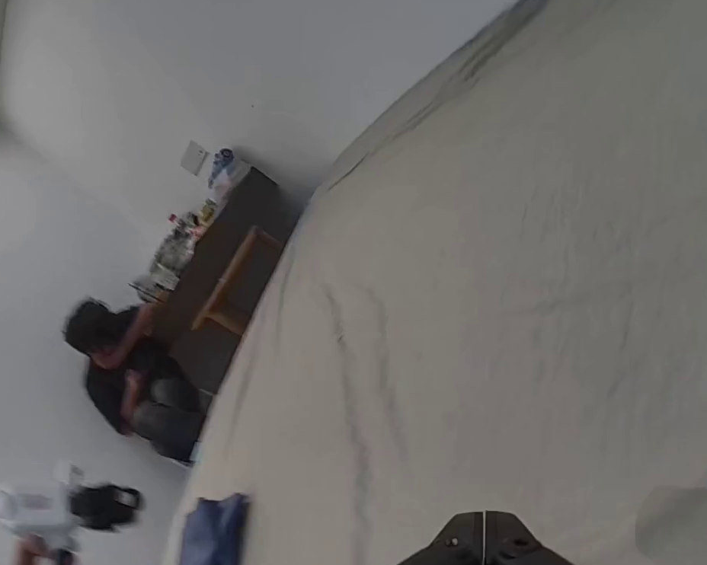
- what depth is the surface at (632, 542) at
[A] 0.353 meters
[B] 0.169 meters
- B
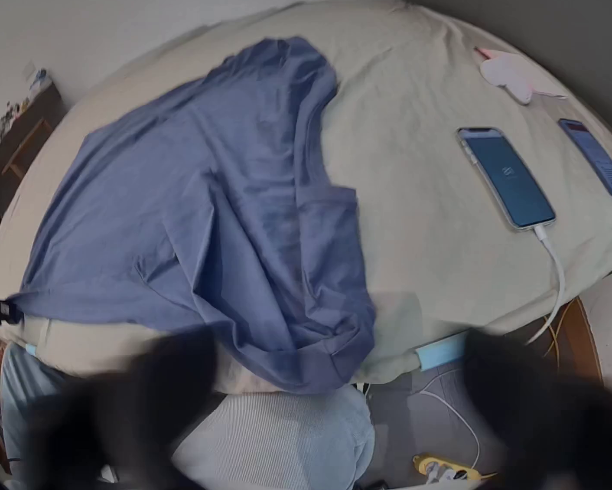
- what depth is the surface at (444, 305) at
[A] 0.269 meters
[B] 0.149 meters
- B
